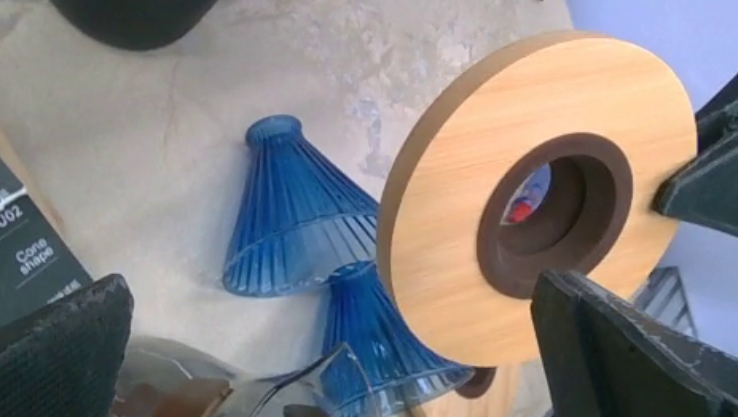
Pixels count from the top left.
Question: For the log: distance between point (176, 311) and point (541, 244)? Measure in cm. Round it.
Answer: My estimate is 19 cm.

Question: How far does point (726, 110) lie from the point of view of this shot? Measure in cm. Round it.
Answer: It's about 25 cm away.

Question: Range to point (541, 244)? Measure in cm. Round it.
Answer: Approximately 23 cm.

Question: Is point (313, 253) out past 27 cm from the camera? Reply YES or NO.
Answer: YES

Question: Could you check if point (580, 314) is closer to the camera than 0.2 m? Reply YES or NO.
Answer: YES

